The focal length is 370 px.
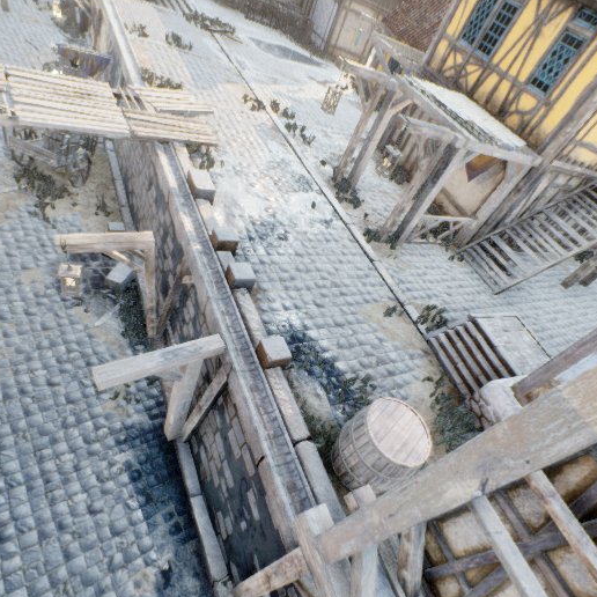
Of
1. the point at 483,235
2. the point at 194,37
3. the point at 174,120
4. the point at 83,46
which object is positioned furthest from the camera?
the point at 83,46

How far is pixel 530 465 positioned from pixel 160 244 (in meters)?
9.18

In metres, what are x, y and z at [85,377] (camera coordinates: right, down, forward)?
(-4.63, 1.75, 8.10)

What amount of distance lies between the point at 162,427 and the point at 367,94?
1841 cm

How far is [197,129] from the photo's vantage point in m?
9.99

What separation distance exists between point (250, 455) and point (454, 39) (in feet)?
43.6

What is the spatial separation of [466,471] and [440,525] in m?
1.86

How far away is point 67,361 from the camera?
8218 mm

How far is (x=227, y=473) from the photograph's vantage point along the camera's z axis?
6168 mm

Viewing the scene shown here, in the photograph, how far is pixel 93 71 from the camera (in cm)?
1228

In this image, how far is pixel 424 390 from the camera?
6.74 meters

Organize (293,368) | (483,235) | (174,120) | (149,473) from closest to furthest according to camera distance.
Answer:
(293,368) → (149,473) → (174,120) → (483,235)

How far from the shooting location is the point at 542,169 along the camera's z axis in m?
9.83

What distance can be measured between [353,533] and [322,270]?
5886 millimetres

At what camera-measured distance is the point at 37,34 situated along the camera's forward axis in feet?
61.2

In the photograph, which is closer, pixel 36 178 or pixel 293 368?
pixel 293 368

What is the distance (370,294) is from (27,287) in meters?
8.20

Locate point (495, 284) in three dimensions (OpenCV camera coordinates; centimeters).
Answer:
(580, -40, 1074)

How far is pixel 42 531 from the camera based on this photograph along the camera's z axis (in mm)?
6011

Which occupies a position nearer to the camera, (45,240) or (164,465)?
(164,465)

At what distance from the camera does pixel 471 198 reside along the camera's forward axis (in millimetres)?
11550

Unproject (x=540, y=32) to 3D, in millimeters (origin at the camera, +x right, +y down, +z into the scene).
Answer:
(6184, -6716, 9715)

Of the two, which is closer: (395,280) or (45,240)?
(395,280)
